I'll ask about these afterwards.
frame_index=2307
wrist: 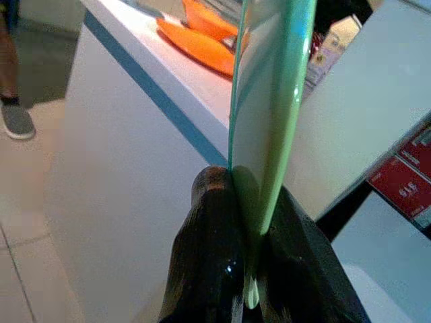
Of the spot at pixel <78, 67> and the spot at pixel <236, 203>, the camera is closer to the spot at pixel <236, 203>.
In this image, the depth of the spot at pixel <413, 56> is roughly 8.6 inches.
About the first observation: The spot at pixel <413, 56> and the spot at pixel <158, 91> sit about 13.5 inches from each other.
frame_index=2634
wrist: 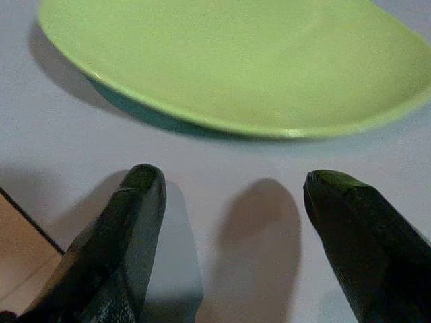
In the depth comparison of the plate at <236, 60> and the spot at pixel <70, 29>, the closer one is the spot at pixel <70, 29>.
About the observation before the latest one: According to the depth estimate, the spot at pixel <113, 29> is 19.3 inches from the camera.
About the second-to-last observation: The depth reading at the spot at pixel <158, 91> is 17.5 inches.
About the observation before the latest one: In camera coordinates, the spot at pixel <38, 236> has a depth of 35.4 inches.
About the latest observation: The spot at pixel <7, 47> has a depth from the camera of 5.6 inches.
